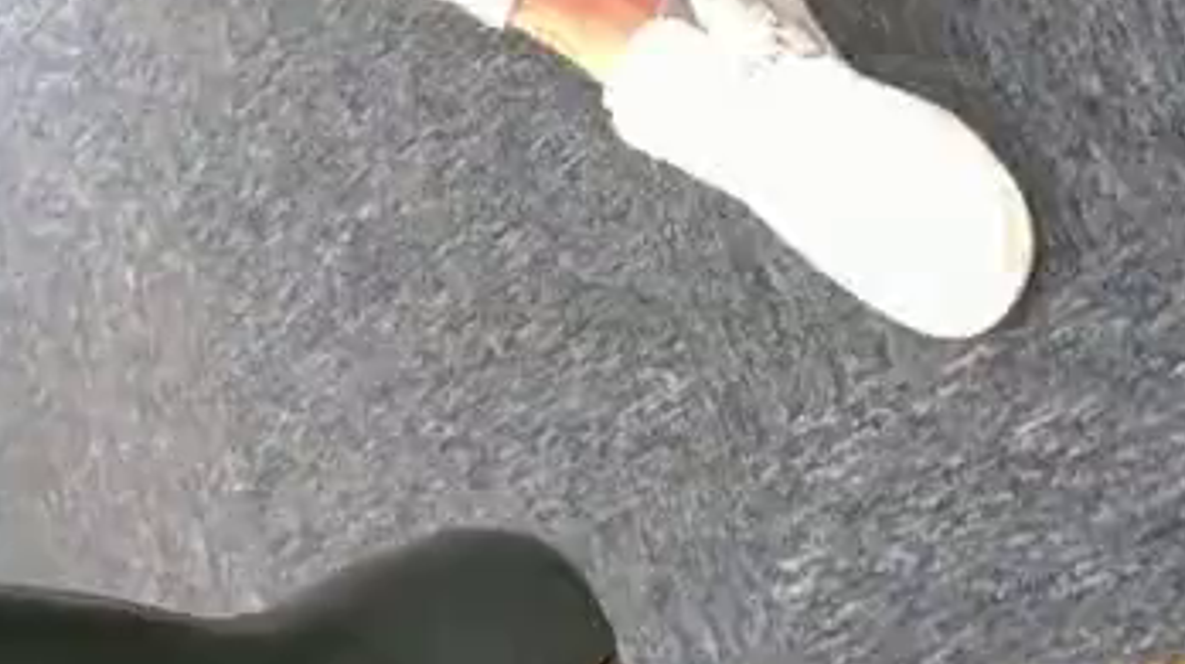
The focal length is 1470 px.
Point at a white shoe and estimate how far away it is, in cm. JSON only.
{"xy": [852, 161], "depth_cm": 67.9}
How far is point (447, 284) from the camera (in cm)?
98.2
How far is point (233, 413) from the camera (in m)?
1.149
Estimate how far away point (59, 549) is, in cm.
132.8
